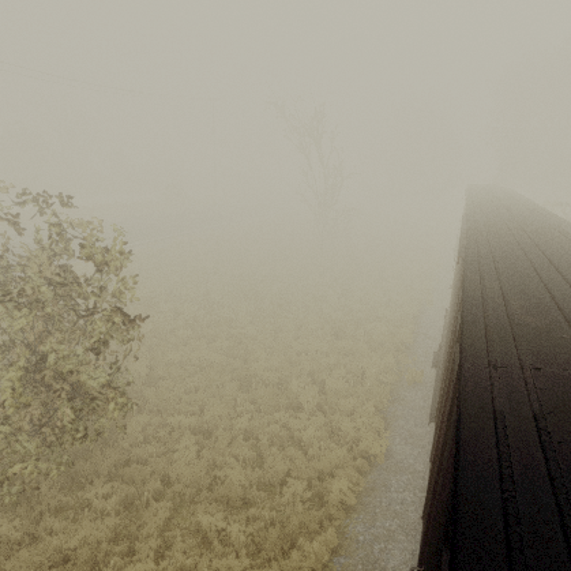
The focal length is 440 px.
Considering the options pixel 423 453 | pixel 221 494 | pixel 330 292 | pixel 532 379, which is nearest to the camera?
pixel 532 379

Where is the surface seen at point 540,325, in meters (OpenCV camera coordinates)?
(2.56, 0.40, 4.19)

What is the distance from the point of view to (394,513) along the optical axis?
832 centimetres

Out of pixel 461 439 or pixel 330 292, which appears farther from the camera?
pixel 330 292

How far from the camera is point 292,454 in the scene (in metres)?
10.2

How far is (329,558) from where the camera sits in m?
7.76

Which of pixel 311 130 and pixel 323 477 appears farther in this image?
pixel 311 130

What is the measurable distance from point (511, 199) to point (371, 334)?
30.8 ft

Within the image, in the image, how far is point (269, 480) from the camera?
31.7 feet

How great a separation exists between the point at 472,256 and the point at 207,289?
577 inches

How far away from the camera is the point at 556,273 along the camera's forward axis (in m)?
6.04

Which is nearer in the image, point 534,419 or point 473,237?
point 534,419

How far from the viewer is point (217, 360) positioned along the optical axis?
1404cm

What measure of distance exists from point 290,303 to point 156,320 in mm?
5928

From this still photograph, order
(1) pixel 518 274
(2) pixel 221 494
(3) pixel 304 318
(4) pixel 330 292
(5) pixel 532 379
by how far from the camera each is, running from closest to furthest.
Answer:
1. (5) pixel 532 379
2. (1) pixel 518 274
3. (2) pixel 221 494
4. (3) pixel 304 318
5. (4) pixel 330 292

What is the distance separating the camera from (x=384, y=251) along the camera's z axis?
32375 mm

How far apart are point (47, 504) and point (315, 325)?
10.7 metres

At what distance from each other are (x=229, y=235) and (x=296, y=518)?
27.4 metres

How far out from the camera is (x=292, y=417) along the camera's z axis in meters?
11.1

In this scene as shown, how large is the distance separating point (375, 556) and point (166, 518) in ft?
13.0
